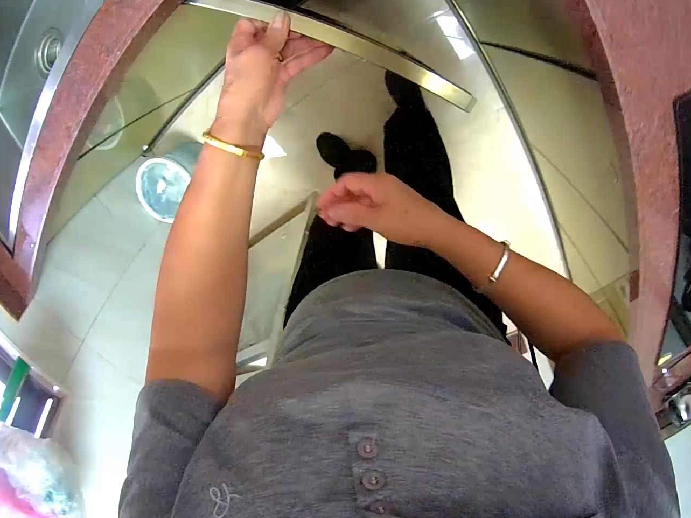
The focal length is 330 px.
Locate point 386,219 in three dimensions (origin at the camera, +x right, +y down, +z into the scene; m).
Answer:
(0.040, -0.038, 0.320)

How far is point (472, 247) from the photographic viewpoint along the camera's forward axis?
0.997 ft

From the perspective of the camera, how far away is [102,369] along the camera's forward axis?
0.62 m

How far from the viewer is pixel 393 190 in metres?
0.32

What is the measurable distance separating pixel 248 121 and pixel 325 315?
217mm

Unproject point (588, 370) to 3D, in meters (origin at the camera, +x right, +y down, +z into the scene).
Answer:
(0.238, 0.113, 0.251)

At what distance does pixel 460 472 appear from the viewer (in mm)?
144

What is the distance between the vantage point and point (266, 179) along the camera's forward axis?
4.636 ft

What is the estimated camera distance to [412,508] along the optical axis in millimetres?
137

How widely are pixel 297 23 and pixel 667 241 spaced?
0.55m

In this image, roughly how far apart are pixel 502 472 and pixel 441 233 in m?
0.22

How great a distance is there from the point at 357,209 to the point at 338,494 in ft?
0.85

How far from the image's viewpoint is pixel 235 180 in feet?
0.87

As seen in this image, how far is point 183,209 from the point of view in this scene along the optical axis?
0.26m

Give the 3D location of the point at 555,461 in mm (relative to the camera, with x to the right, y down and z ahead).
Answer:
(110, 111, 127)

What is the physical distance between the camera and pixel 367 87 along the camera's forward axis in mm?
953
